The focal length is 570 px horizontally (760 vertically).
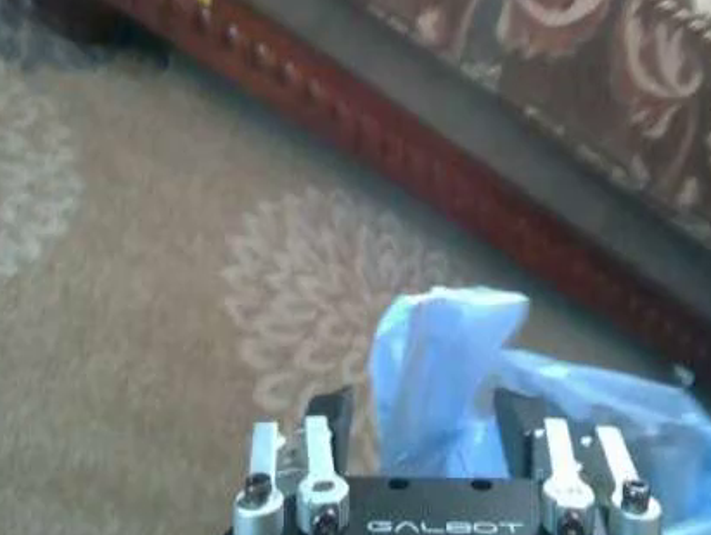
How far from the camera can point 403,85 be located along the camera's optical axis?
2.581 ft

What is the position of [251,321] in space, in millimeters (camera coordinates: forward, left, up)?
(667, 118, -45)

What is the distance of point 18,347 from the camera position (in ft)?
1.697

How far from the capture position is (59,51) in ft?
2.579

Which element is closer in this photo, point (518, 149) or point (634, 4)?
point (634, 4)

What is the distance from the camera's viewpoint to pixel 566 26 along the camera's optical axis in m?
0.653

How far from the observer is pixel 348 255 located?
0.835m

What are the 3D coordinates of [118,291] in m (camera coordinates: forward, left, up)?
(0.602, 0.242, -0.018)

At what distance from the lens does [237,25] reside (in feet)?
2.477

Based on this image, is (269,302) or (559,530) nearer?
(559,530)

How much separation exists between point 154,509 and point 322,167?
21.17 inches

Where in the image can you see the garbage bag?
(611,406)

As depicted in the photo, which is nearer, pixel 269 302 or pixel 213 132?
pixel 269 302

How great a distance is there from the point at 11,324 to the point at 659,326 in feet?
3.008

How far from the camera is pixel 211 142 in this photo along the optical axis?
2.729ft

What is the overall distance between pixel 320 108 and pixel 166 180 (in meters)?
0.217

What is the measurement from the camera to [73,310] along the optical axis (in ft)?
1.852

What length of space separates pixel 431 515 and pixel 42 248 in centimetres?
56.6
